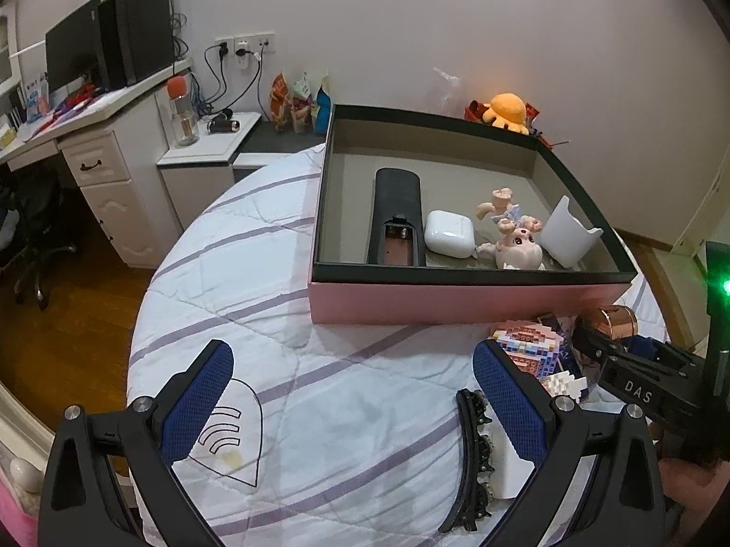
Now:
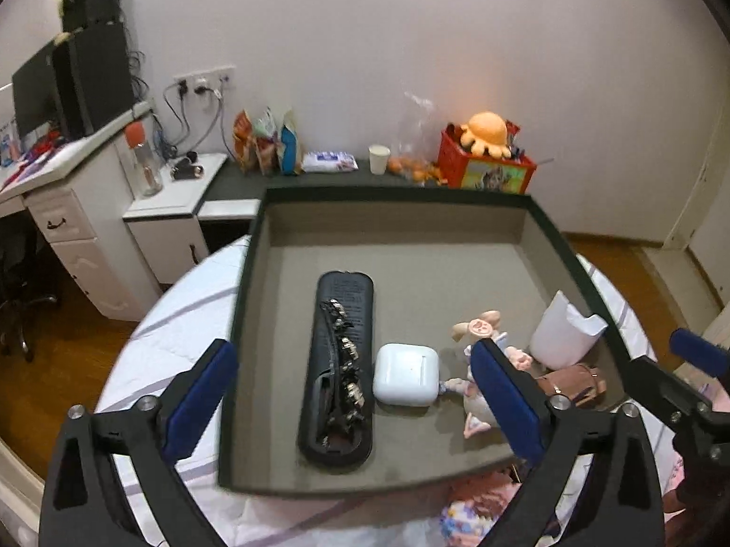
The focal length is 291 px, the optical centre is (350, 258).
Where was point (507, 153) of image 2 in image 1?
[525, 132]
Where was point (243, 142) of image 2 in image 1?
[280, 101]
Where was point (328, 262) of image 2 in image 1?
[384, 164]
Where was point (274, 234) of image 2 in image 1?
[336, 145]
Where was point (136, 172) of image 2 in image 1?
[173, 123]
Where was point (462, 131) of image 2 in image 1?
[485, 108]
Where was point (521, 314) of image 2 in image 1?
hidden
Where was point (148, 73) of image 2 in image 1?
[188, 35]
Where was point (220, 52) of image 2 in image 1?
[262, 18]
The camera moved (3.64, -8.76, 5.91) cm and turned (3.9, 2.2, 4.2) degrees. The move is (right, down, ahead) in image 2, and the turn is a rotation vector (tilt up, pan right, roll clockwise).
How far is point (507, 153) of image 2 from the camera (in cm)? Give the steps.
Same point in image 1: (525, 132)
Lens distortion: too large to triangulate
Depth ≈ 85.5 cm
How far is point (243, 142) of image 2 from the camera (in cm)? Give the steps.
Same point in image 1: (280, 101)
Lens distortion: too large to triangulate
Depth ≈ 91.0 cm
